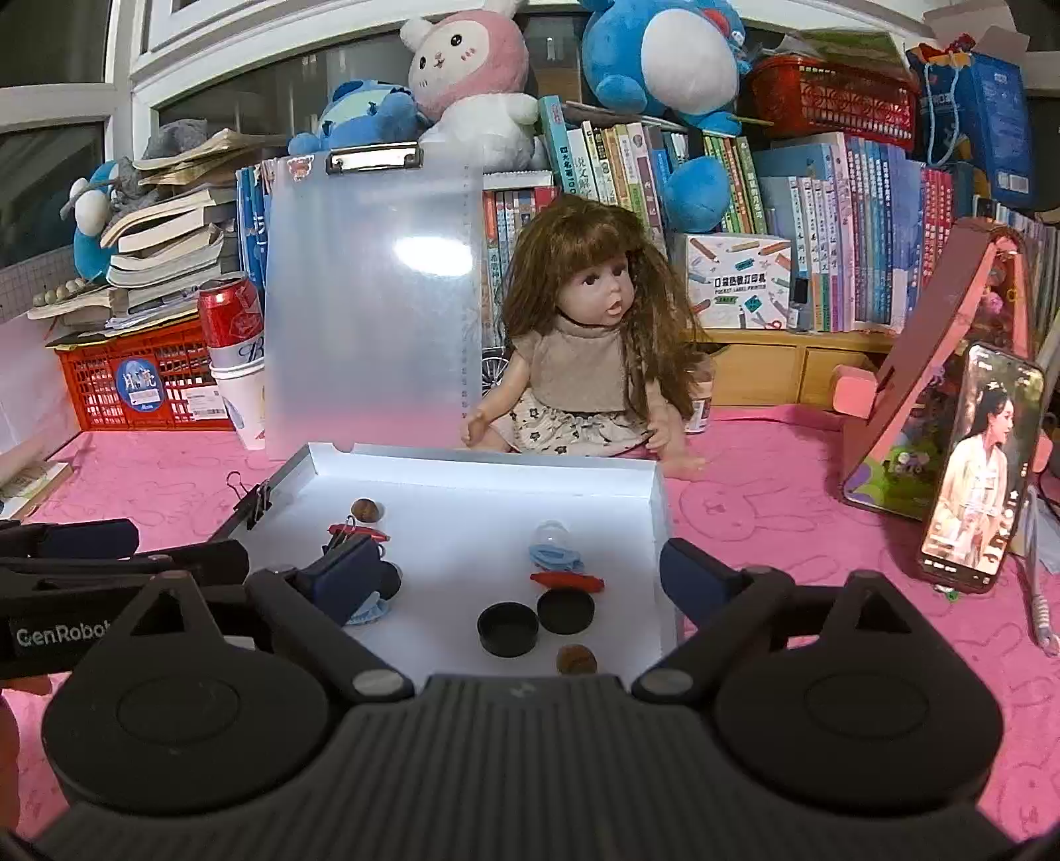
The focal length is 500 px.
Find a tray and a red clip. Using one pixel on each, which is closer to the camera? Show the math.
Tray: at (491, 461), depth ≈ 38.6 cm
Red clip: at (568, 581), depth ≈ 29.0 cm
Comparison: 29.0 < 38.6
Closer to the camera: red clip
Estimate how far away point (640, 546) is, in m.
0.324
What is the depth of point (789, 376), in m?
0.480
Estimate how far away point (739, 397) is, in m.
0.496
